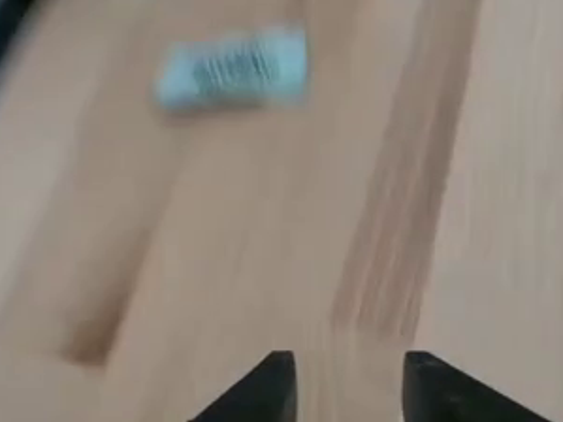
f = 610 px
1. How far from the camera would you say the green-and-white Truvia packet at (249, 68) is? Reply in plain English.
Around 9.4 inches.
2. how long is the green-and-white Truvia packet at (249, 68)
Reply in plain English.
2.2 inches, roughly.
